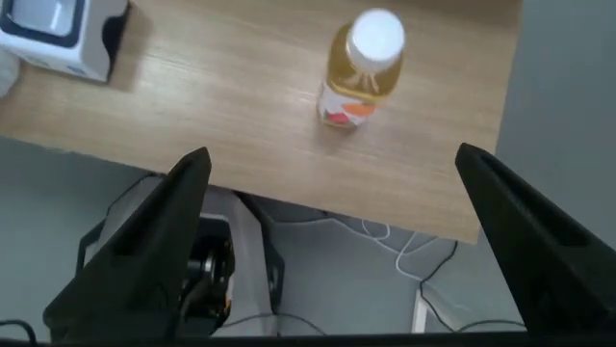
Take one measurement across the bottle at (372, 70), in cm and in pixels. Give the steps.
Actual size ~ 5.7 cm
Endpoints: (329, 60), (398, 76)
Size in the image = sqrt((398 - 329)**2 + (76 - 60)**2) = 71 px
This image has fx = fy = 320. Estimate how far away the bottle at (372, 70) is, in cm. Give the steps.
Distance from the camera = focal length * actual size / size in the image = 320 * 5.7 / 71 = 25.7 cm
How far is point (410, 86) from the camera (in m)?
0.40
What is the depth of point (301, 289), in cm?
112.3
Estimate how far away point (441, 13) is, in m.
0.41
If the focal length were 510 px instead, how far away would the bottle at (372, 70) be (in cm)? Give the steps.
Distance from the camera = focal length * actual size / size in the image = 510 * 5.7 / 71 = 40.9 cm
